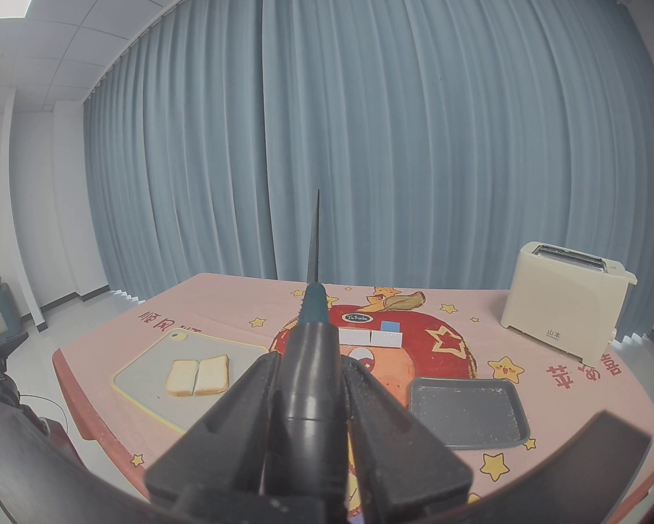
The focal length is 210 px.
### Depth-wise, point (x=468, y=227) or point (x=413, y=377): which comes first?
point (x=413, y=377)

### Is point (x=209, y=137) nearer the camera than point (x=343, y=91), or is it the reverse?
point (x=343, y=91)

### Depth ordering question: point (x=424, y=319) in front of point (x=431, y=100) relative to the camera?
yes

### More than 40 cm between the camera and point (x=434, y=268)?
yes

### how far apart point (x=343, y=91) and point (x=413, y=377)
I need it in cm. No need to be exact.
112 cm

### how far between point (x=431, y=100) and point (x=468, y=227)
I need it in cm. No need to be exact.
61 cm

